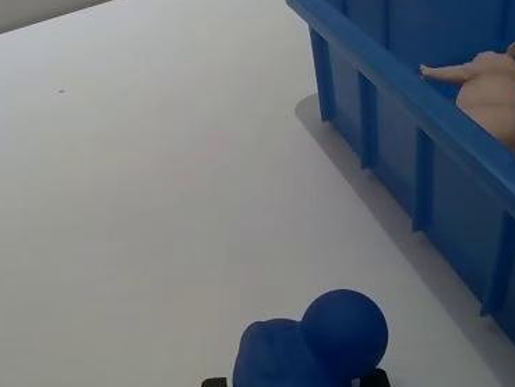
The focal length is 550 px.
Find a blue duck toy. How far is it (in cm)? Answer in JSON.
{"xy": [297, 369], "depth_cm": 15.9}
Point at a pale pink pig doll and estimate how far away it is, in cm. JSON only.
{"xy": [493, 83], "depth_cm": 23.2}
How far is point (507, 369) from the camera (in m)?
0.180
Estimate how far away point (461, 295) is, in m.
0.202
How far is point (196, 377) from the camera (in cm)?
19.3
